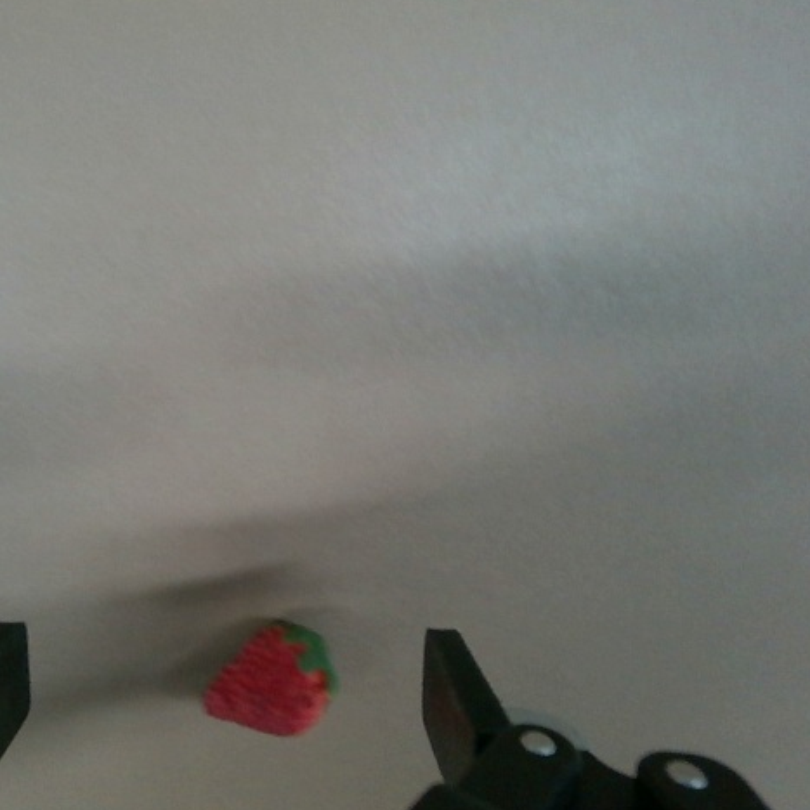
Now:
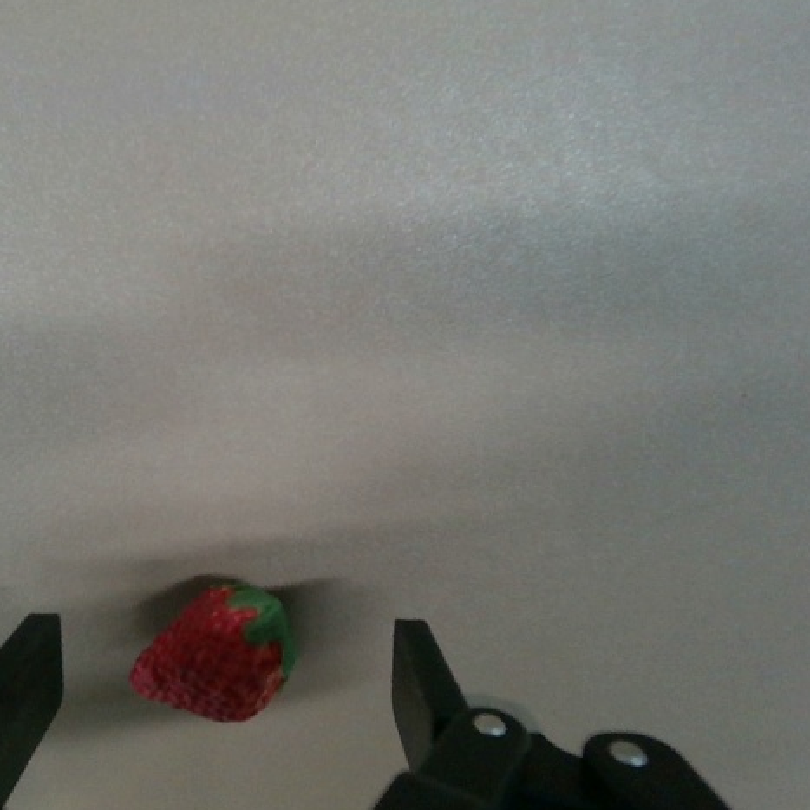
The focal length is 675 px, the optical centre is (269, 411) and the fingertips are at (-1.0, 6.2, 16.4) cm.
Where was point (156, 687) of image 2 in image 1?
[227, 708]
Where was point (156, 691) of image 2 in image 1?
[226, 711]
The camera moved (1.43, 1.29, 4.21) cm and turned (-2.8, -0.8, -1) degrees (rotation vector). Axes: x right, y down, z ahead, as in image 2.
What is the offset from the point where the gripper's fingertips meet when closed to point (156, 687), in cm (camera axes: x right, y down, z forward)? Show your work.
Same point in image 1: (227, 708)
Lens distortion: small
Corrected for the turn = (227, 708) rotated by (2.8, 0.8, 1) degrees = (232, 669)
Disparity in x = 232 - 156 = 76 px
Pixels from centre = 232 - 269 = -37 px
Depth = (focal length · move right - pixels from centre · move ahead) / disparity = (675 · 1.43 - (-37) · 4.21) / 76 = (965.25 - (-155.77)) / 76 = 1121.02 / 76 = 14.8 cm
Right of the camera = (x - centre x) · depth / focal length = (156 - 269) · 14.8 / 675 = -2.5 cm
Down from the camera = (y - centre y) · depth / focal length = (687 - 411) · 14.8 / 675 = 6.1 cm
Offset = (right, down, depth) - fingertips = (-2.5, 6.1, 14.8) - (-1.0, 6.2, 16.4) = (-1.5, -0.1, -1.6) cm
Between the fingers? yes
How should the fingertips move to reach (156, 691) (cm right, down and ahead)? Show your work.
Same point in image 1: (226, 711)
Lens distortion: small
Corrected for the turn = (226, 711) rotated by (2.8, 0.8, 1) degrees = (231, 671)
Disparity in x = 231 - 156 = 75 px
Pixels from centre = 231 - 269 = -38 px
Depth = (focal length · move right - pixels from centre · move ahead) / disparity = (675 · 1.43 - (-38) · 4.21) / 75 = (965.25 - (-159.98)) / 75 = 1125.23 / 75 = 15.0 cm
Right of the camera = (x - centre x) · depth / focal length = (156 - 269) · 15.0 / 675 = -2.5 cm
Down from the camera = (y - centre y) · depth / focal length = (691 - 411) · 15.0 / 675 = 6.2 cm
Offset = (right, down, depth) - fingertips = (-2.5, 6.2, 15.0) - (-1.0, 6.2, 16.4) = (-1.5, 0.0, -1.4) cm
Between the fingers? yes
